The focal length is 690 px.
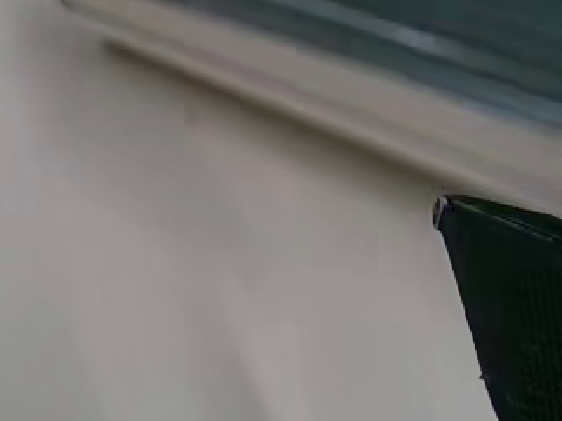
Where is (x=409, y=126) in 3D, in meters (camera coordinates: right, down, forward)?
(0.040, -0.027, 0.224)

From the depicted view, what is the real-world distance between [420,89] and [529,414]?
0.150 m

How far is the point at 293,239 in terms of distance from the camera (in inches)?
9.36

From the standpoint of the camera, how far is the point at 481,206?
9.8 centimetres

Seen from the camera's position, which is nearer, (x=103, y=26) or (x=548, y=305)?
(x=548, y=305)

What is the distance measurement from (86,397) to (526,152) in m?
0.142

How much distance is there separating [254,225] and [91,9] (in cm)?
13.1

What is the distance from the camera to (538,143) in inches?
7.89

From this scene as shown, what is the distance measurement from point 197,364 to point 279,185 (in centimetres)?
8.1

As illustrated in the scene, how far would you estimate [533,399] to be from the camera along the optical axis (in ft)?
0.271

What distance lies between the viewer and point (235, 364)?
0.201 metres

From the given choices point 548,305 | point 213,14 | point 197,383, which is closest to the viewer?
point 548,305

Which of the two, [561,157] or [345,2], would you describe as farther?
[345,2]

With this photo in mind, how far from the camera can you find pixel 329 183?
0.257m

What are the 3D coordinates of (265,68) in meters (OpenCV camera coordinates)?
(-0.006, -0.052, 0.250)

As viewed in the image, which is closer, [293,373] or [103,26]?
[293,373]

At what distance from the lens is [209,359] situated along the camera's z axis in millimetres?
203

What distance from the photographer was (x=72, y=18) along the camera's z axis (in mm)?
303

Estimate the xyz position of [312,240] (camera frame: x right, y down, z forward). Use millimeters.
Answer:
(10, 10, 237)

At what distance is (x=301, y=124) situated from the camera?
0.282 meters

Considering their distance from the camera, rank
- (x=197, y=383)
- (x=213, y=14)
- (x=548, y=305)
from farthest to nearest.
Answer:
(x=213, y=14), (x=197, y=383), (x=548, y=305)

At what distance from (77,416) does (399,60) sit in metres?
0.154
